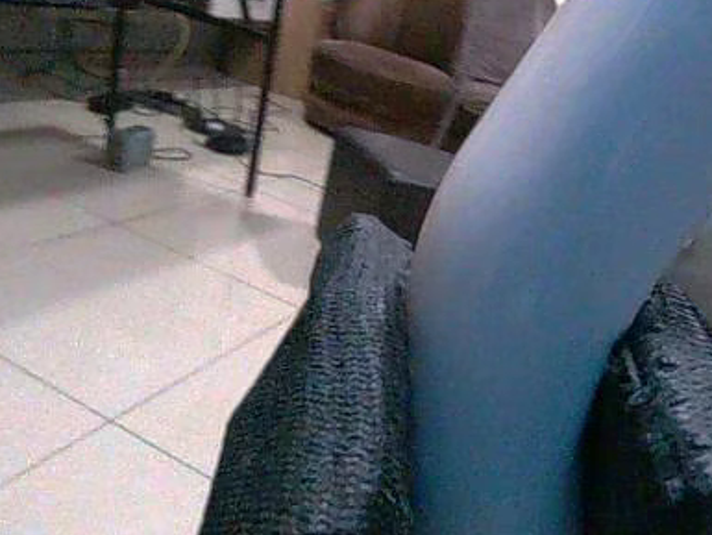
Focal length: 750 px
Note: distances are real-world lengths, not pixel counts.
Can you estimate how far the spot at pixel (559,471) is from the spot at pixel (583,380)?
A straight line from the spot at pixel (583,380) to the spot at pixel (559,471) would be 0.9 centimetres long.
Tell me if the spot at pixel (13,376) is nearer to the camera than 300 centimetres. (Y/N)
Y.
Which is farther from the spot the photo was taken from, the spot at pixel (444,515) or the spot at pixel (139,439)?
Comparing the spot at pixel (444,515) with the spot at pixel (139,439), the object at greater depth is the spot at pixel (139,439).
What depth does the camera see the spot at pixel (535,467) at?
The spot at pixel (535,467) appears at a camera distance of 7.2 centimetres.
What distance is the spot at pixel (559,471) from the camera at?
In camera coordinates, the spot at pixel (559,471) has a depth of 7.3 centimetres.
